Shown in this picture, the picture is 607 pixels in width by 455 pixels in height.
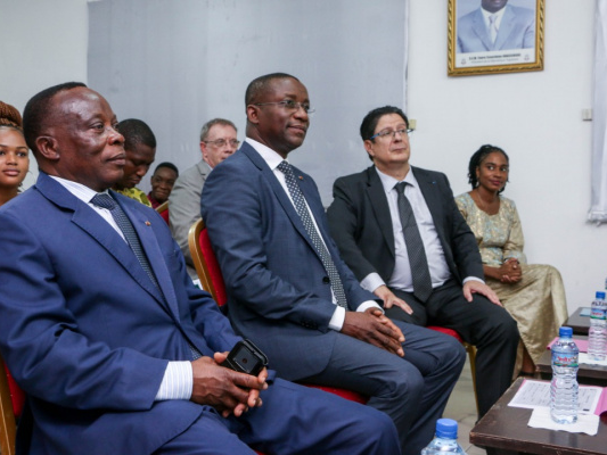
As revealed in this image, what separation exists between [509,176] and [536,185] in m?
0.17

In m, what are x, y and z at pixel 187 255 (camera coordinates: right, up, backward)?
(-0.55, -0.13, -3.01)

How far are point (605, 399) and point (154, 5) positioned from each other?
4.44 meters

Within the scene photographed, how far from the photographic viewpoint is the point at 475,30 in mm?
4036

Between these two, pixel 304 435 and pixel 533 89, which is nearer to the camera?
pixel 304 435

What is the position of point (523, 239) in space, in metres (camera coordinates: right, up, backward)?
(1.34, -0.07, -3.94)

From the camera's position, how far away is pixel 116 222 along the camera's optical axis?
4.89ft

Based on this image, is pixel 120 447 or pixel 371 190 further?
pixel 371 190

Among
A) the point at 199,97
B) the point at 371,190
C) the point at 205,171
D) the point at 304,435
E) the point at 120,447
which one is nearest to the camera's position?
the point at 120,447

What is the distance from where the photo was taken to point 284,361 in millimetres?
1914

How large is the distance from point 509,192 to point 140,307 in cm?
318

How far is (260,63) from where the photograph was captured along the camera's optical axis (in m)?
4.65

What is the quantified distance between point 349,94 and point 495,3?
1069 mm

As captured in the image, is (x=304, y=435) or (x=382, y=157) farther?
(x=382, y=157)

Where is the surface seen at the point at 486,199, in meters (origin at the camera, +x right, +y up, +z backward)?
(1.11, 0.17, -3.91)

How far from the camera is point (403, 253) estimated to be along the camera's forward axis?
9.19 feet

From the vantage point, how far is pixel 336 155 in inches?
173

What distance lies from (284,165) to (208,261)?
1.43ft

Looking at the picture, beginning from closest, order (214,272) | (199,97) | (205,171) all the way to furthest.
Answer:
(214,272) → (205,171) → (199,97)

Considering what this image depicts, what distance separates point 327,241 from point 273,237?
28 centimetres

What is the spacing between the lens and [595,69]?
3808 millimetres

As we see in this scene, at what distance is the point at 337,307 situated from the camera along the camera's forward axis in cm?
199

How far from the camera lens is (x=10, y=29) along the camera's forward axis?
559 cm
